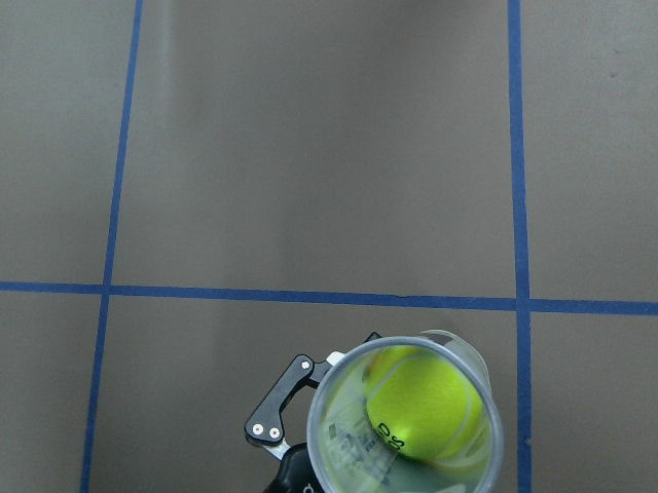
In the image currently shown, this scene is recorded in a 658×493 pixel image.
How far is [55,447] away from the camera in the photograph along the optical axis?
48.2 cm

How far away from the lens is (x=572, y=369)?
14.19 inches

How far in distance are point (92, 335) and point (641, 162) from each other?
0.527 m

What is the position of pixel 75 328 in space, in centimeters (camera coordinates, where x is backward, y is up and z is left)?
(-49.7, -8.8, 26.6)

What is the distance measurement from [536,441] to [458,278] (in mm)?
136

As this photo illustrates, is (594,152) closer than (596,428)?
No

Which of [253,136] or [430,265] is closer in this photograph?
[430,265]

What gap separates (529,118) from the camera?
0.397 metres

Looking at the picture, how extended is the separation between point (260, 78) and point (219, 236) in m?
0.165

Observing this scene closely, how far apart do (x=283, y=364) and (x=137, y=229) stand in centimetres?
21.1

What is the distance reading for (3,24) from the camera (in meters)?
0.598

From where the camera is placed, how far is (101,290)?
0.495m

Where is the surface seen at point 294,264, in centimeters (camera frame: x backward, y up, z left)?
(-43.8, -1.8, 3.2)

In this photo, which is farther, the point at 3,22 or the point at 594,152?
the point at 3,22

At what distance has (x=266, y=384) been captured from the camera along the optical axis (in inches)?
16.84

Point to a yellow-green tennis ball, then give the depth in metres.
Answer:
(427, 401), 0.244 metres

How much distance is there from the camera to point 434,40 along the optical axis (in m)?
0.431

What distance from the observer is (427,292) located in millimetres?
400
